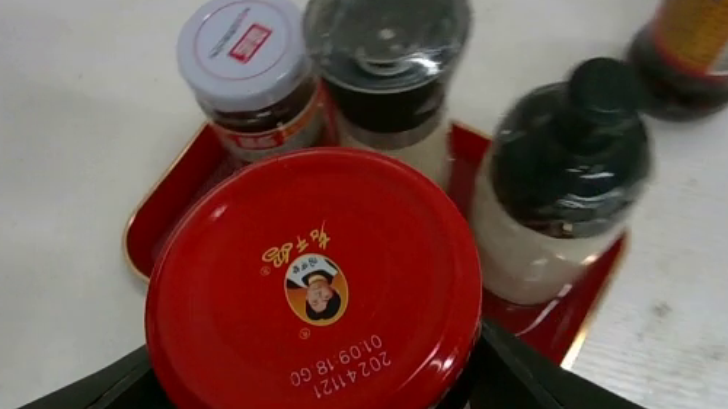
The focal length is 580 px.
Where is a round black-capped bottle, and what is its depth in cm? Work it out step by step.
Pixel: (564, 172)
Edge pixels: (492, 142), (628, 215)
Size in the image = √((628 - 492)² + (215 - 142)²) = 154 px
Real size ≈ 5.7 cm
Distance from the camera = focal length · real size / size in the image = 580 · 5.7 / 154 = 21.5 cm
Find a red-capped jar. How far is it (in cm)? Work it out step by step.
Pixel: (315, 303)
Edge pixels: (146, 321), (473, 341)
Size in the image = √((473 - 146)² + (341 - 321)²) = 328 px
Real size ≈ 6.2 cm
Distance from the camera = focal length · real size / size in the image = 580 · 6.2 / 328 = 11.0 cm
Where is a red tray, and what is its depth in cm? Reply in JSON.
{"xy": [554, 328], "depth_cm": 29.5}
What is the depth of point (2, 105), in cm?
38.2
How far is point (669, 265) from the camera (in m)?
0.304
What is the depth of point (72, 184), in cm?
35.5
